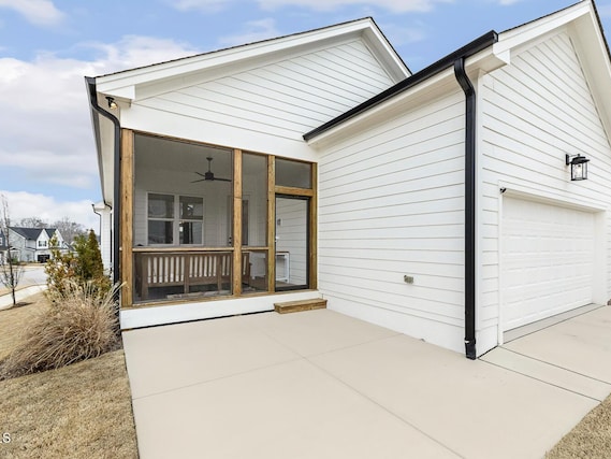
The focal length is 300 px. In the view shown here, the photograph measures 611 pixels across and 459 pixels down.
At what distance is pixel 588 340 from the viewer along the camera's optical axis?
397 centimetres

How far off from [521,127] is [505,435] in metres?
3.91

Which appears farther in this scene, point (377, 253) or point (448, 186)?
point (377, 253)

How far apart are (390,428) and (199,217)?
8830mm

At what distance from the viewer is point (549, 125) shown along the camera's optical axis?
4.65m

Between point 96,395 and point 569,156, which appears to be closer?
point 96,395

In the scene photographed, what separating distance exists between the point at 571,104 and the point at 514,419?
5.71 metres

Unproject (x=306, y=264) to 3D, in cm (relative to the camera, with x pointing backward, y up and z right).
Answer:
(-660, -77, 3)

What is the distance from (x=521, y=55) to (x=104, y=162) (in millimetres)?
9392

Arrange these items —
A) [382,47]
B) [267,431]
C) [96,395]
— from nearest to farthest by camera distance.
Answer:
[267,431]
[96,395]
[382,47]

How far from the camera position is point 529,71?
4.31 meters

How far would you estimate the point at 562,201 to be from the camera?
4.95 m

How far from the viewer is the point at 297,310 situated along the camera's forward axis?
5.84 metres

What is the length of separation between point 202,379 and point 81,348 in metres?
1.80

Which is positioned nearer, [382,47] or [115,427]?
[115,427]

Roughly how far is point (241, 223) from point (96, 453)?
4000 mm

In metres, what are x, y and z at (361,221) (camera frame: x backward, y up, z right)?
(-5.33, 0.13, 1.00)

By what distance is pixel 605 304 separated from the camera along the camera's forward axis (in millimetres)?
5989

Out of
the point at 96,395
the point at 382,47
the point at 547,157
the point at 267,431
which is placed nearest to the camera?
the point at 267,431

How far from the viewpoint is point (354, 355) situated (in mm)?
3624

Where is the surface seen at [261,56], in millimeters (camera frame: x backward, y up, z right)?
(-5873, 3333, -838)

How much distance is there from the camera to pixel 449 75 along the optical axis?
354 centimetres

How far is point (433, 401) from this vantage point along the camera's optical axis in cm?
252
